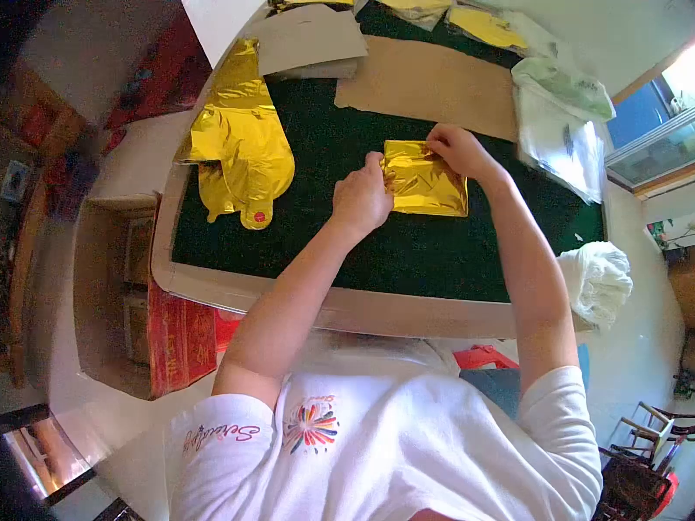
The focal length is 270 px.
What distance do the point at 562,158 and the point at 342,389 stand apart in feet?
1.84

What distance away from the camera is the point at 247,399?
0.23 metres

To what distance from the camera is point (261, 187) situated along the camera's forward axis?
1.189ft

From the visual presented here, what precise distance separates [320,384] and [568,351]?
292 millimetres

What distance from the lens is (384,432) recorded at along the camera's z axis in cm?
21.0

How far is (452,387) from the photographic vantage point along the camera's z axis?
252 millimetres

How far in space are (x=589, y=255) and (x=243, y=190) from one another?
592 millimetres

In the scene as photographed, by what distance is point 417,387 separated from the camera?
259 millimetres

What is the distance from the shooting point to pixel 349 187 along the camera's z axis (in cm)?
30.7

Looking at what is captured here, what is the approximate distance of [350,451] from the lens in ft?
0.61

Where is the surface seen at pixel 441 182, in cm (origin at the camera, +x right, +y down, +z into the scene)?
(13.9, -11.6, 36.8)

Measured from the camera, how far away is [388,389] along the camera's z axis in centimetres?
25.8

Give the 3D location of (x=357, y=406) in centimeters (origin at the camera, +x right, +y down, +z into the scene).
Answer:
(0.7, 14.4, 23.6)

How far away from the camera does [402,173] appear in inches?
14.60

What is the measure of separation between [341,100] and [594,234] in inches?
23.00

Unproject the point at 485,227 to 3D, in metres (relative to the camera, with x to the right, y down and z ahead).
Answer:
(0.211, -0.052, 0.369)

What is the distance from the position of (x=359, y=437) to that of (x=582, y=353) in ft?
3.27

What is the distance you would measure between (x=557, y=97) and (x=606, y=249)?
35.8 centimetres
